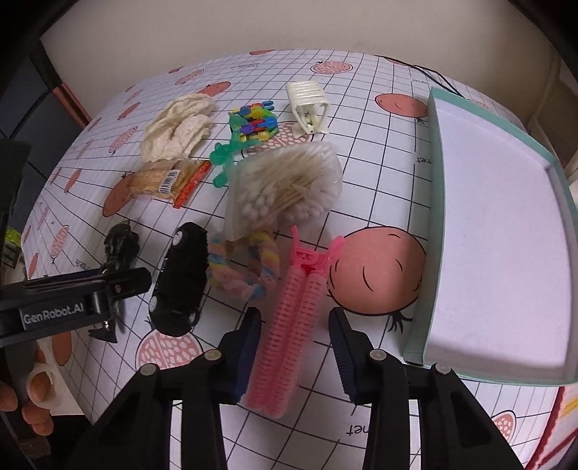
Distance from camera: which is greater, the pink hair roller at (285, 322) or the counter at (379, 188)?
When the pink hair roller at (285, 322) and the counter at (379, 188) are compared by camera distance, the farther is the counter.
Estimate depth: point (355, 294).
Relative to the camera, point (355, 294) sits at a depth of 13.3cm.
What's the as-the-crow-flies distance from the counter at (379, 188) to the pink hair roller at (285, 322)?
The distance separating the counter at (379, 188) and the pink hair roller at (285, 322) is roughly 12.3cm.
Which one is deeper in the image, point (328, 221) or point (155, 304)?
Comparing point (155, 304) with point (328, 221), the object at greater depth is point (328, 221).
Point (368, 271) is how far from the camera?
In this image, the depth of point (368, 271) is roughly 13.7cm.
